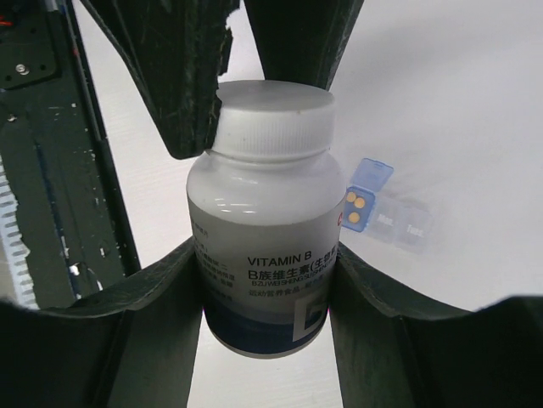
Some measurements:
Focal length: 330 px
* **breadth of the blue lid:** 2.9 centimeters.
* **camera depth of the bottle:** 8.4 centimeters.
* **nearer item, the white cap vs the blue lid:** The white cap.
